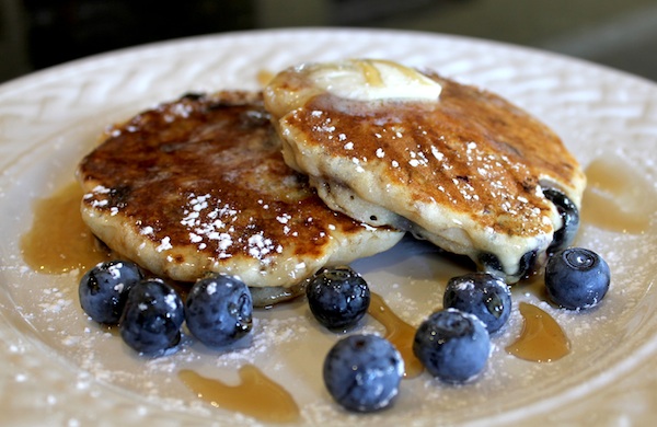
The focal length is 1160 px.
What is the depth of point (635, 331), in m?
0.240
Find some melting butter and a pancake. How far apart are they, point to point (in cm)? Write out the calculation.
Melting butter: at (373, 81), depth ≈ 26.9 cm
Pancake: at (215, 198), depth ≈ 25.4 cm
Difference in the image plane ≈ 4.5 cm
Depth difference = 26.9 - 25.4 = 1.5 cm
Straight-line distance = sqrt(difference in the image plane^2 + depth difference^2) = sqrt(4.5^2 + 1.5^2) = 4.7 cm
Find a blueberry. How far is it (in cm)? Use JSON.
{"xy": [364, 372], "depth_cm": 21.5}
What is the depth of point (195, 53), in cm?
36.0
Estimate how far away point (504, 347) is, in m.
0.236
